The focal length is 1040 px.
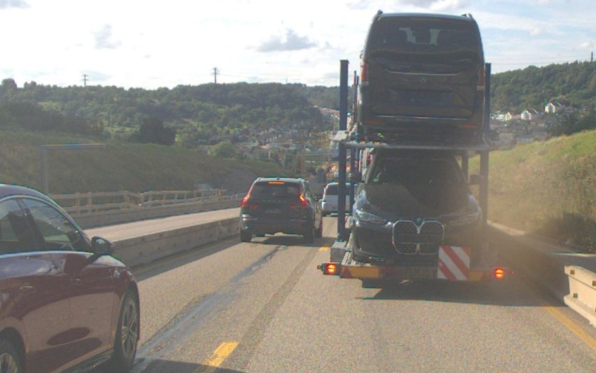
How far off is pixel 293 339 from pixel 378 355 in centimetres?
130

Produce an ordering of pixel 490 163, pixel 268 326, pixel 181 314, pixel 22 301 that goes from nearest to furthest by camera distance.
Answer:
pixel 22 301 < pixel 268 326 < pixel 181 314 < pixel 490 163

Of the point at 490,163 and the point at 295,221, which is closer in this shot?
the point at 490,163

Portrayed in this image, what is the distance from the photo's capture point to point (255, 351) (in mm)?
9630

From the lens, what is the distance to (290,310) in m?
12.7

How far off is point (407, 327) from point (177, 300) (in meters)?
3.72

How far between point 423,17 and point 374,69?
3.23ft

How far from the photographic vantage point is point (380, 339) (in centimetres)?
1026

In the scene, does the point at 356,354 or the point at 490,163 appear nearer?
the point at 356,354

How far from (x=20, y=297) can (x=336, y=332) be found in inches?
201

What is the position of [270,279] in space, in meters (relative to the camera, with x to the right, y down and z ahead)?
(-0.43, 1.42, 16.68)

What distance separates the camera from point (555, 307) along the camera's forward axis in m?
12.9

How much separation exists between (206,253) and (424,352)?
13634mm

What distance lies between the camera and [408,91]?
568 inches

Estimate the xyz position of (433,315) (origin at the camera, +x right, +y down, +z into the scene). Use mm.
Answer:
(1592, 1447, 12163)

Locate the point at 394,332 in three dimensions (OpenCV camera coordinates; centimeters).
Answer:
(101, 145, 1082)

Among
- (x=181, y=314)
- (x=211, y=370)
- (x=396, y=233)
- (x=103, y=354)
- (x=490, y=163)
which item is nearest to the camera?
(x=103, y=354)

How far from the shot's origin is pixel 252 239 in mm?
28125

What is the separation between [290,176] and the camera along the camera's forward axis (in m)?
26.2

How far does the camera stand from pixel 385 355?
9.30 m

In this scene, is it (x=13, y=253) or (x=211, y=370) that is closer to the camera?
(x=13, y=253)

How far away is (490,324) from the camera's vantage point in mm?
11343

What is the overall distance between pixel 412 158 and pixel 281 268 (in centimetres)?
404
